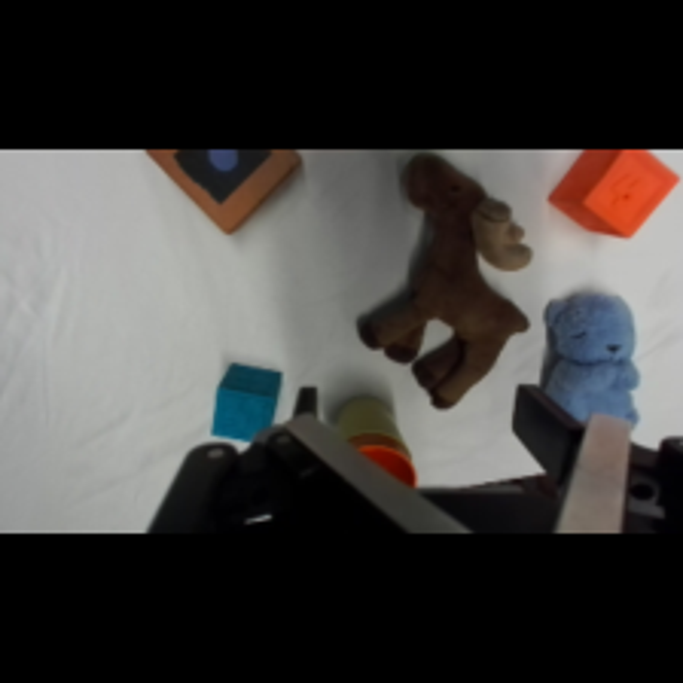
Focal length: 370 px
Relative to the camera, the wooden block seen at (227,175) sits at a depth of 29.2 centimetres.
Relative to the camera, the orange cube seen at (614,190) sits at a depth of 29.2 centimetres.
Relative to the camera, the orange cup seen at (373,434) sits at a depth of 33.3 centimetres.
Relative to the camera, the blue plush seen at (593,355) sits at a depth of 33.6 centimetres.
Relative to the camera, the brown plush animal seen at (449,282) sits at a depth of 31.2 centimetres.
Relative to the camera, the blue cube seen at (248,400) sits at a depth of 35.5 centimetres.
